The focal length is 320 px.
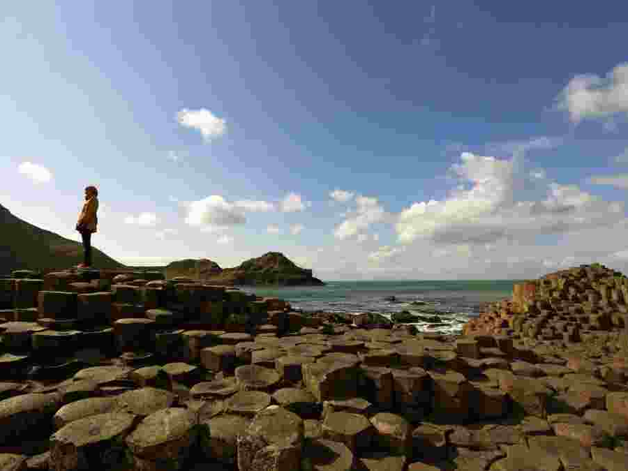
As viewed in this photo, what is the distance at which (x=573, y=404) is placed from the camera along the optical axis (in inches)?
168

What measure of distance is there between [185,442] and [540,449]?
3633 mm

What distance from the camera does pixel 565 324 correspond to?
42.5 feet

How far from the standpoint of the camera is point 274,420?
2.96 m

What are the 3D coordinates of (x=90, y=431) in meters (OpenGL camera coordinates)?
(-2.08, -1.84, -3.04)

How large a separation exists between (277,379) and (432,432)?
208 centimetres

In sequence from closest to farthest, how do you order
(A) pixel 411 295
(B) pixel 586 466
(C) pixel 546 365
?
(B) pixel 586 466 < (C) pixel 546 365 < (A) pixel 411 295

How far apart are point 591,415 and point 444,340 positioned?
3619mm

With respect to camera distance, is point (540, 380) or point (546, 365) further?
point (546, 365)

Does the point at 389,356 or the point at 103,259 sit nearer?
the point at 389,356

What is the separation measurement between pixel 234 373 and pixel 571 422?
4.64 meters

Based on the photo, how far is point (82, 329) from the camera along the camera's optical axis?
21.4 feet

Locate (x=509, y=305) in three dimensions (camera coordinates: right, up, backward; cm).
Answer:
(1180, -425, -1876)

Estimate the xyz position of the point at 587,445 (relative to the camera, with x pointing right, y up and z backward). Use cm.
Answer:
(303, -233, -342)

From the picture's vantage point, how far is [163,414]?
127 inches

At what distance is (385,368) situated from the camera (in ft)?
15.1

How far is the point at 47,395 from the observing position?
3.92 meters

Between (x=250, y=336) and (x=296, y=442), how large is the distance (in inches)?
160

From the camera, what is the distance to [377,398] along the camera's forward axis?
4289 mm

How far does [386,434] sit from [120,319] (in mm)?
5651

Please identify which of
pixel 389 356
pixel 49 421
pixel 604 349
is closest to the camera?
pixel 49 421

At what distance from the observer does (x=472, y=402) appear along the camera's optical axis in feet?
14.2

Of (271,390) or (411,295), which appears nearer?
(271,390)
